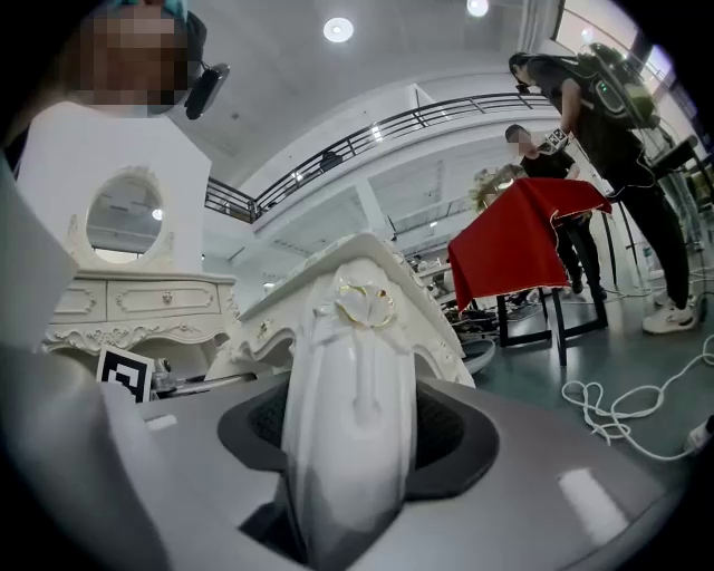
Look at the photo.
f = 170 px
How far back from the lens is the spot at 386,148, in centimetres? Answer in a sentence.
From the viewpoint of this photo, the spot at 386,148 is 206.7 cm away.
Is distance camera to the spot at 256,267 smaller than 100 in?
no
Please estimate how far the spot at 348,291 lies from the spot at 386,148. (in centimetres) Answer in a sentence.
As the crow flies, the spot at 348,291 to the spot at 386,148 is 291.0 cm.
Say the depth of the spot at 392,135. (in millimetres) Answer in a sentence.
Looking through the camera, the spot at 392,135 is about 2329 mm away.
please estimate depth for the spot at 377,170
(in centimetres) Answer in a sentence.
From where the picture was taken, the spot at 377,170 is about 219.8 cm away.
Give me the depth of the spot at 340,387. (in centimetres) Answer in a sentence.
The camera sees the spot at 340,387 at a depth of 6.8 cm.
